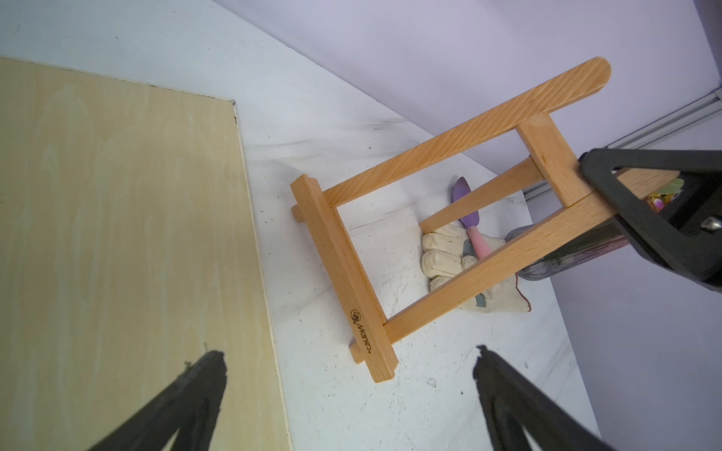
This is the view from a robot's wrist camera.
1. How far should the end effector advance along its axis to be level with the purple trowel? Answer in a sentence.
The purple trowel lies ahead of the gripper tips, along the gripper axis, by 12.3 in.
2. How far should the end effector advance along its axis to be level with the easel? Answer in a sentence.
The easel lies ahead of the gripper tips, along the gripper axis, by 5.1 in.
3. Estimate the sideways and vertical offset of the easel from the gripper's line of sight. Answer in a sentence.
The in-plane displacement between the gripper axis and the easel amounts to 6.0 in to the right and 1.5 in up.
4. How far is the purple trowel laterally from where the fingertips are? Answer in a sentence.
Taken left-right from the claw, the purple trowel is located 8.5 in to the right.
